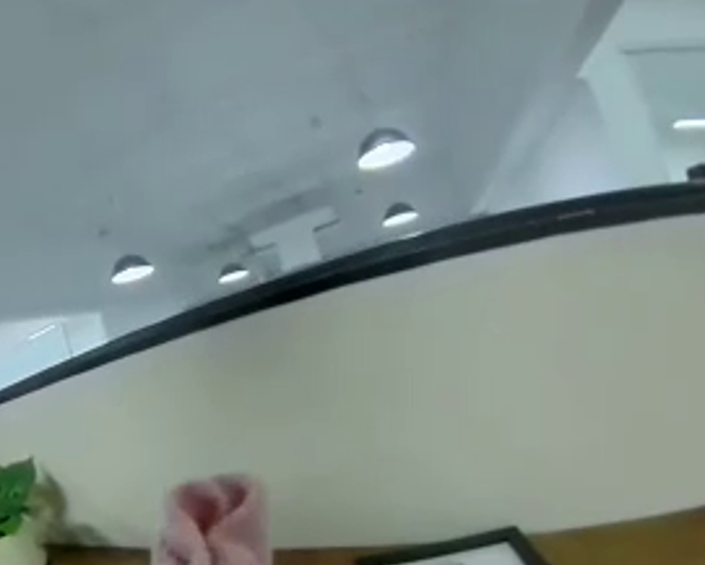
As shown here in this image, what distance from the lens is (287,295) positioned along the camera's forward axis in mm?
377

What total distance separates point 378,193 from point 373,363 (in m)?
6.184

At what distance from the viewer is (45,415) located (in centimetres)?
41.4

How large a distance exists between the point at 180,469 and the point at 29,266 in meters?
5.130

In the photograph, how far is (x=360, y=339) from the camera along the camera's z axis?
360 millimetres

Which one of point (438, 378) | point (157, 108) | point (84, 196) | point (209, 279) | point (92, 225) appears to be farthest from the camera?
point (209, 279)

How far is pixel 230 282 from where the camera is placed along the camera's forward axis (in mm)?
6588

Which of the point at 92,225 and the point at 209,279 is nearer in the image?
the point at 92,225

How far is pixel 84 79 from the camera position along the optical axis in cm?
277.6

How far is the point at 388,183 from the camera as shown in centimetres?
630.7

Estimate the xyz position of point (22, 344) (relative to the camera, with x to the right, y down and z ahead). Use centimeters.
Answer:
(-524.1, 64.1, 491.4)

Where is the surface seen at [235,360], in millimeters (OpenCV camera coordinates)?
(-113, 74, 377)

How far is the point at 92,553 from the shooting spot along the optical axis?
36.8cm

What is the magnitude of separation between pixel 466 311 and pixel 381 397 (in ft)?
0.339

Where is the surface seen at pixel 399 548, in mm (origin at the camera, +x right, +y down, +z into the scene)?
(62, 248, 336)

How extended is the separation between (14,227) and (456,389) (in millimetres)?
5292

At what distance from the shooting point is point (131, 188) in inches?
171.40

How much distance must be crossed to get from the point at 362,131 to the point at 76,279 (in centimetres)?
420.4

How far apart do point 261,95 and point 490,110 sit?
7.097 ft

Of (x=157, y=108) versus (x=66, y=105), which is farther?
(x=157, y=108)

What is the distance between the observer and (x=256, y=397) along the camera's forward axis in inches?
14.60

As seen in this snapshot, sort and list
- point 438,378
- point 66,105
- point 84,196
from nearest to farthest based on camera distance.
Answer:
point 438,378, point 66,105, point 84,196

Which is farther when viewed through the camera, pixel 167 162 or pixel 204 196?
pixel 204 196
